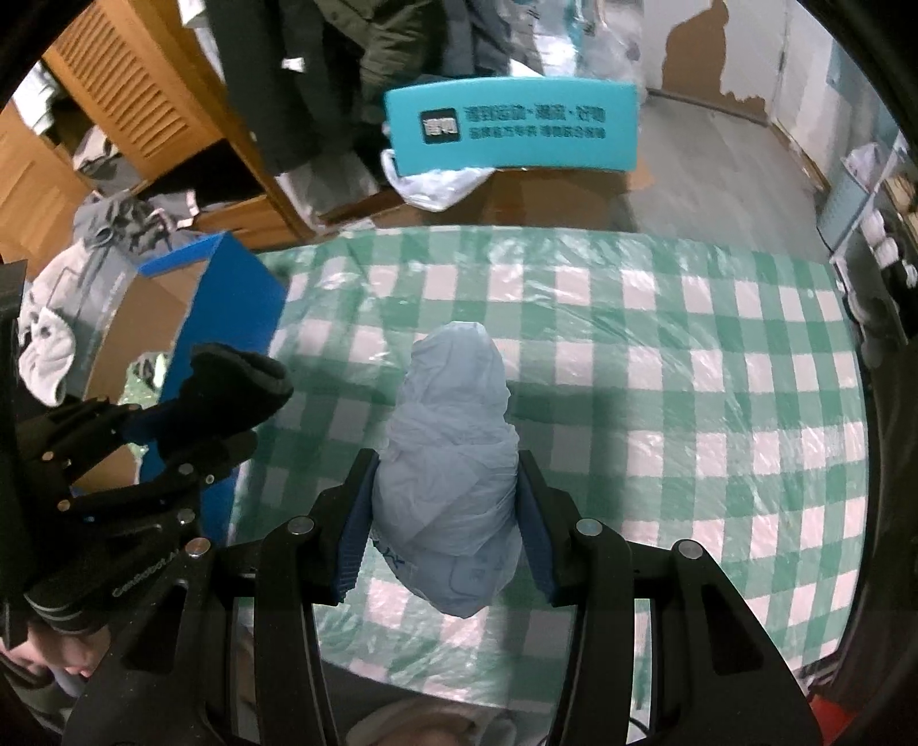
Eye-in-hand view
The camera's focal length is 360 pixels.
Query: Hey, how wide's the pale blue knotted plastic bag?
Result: around 4.3 cm
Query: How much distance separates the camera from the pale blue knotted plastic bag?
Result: around 9.7 cm
